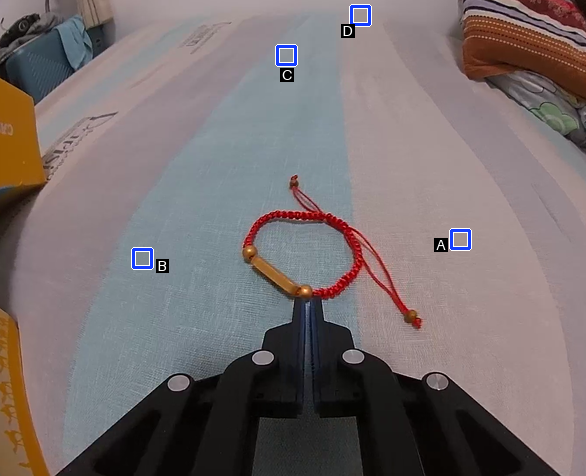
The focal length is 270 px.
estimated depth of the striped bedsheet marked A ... 15.2 cm
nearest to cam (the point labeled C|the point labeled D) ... the point labeled C
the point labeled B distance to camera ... 14.3 cm
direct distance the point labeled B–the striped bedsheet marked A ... 20.2 cm
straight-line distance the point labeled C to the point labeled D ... 54.3 cm
